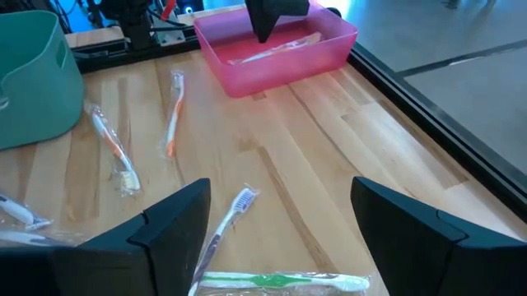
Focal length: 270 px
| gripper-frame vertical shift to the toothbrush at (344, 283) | down: 159 millimeters |
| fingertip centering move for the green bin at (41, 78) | left: 289 millimeters and up: 18 millimeters |
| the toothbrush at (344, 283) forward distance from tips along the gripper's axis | 98 millimeters |
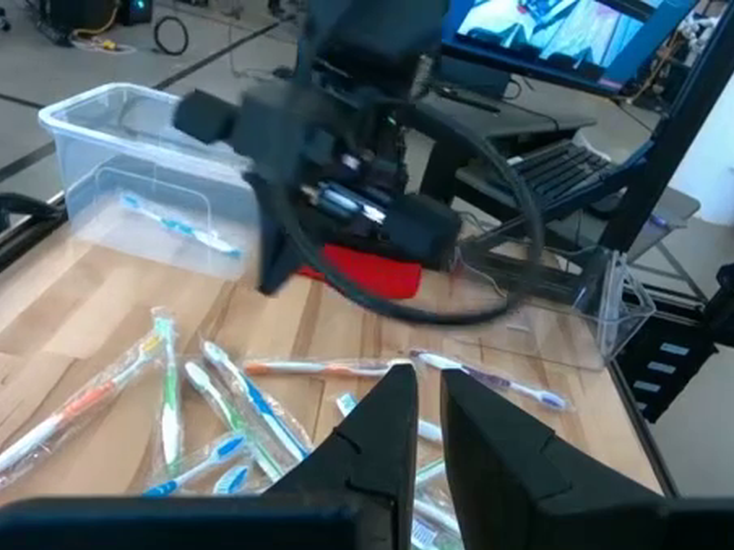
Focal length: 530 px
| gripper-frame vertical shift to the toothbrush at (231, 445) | down: 207 millimeters |
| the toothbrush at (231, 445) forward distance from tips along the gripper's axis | 267 millimeters |
